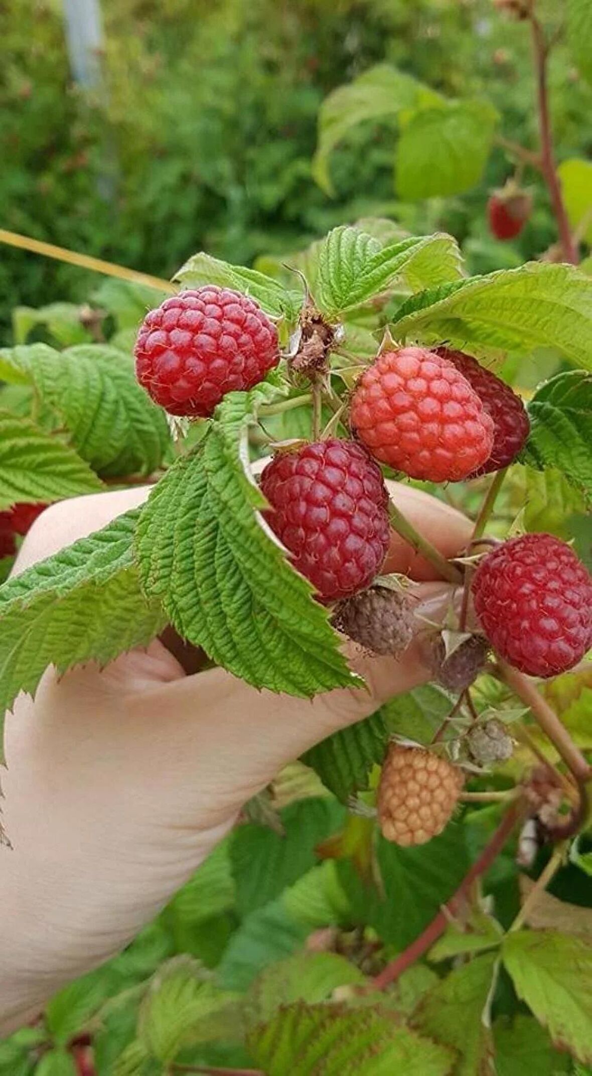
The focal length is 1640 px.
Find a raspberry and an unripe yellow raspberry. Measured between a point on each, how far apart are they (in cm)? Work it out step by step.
Raspberry: pixel (329, 514), depth: about 23.5 cm
Unripe yellow raspberry: pixel (416, 794), depth: about 29.9 cm
Offset across the image: about 5.3 cm
Depth offset = 29.9 - 23.5 = 6.4 cm
Distance = sqrt(offset across the image^2 + depth offset^2) = sqrt(5.3^2 + 6.4^2) = 8.3 cm
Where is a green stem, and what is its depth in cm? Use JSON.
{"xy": [423, 546], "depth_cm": 27.7}
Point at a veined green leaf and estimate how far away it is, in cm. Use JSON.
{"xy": [235, 567], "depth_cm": 23.4}
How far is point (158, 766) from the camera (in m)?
0.31
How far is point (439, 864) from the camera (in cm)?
37.2
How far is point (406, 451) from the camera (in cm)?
24.2
